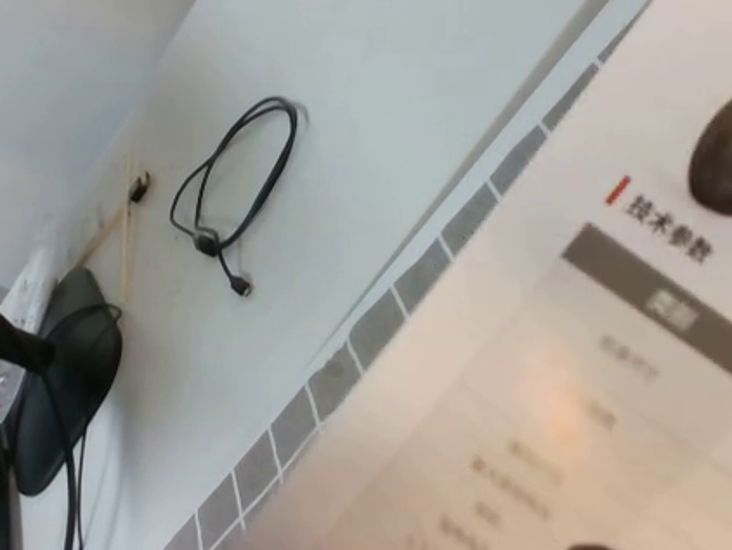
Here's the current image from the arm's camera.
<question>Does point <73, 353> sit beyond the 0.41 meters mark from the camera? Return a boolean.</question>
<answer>True</answer>
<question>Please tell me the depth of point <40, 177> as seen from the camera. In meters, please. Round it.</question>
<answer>1.37 meters</answer>
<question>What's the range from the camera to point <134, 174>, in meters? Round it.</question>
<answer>1.06 meters</answer>
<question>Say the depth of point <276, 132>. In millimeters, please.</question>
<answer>828 millimeters</answer>
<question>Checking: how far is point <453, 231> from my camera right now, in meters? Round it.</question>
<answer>0.58 meters</answer>
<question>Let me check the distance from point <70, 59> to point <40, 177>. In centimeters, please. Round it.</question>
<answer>19 centimeters</answer>
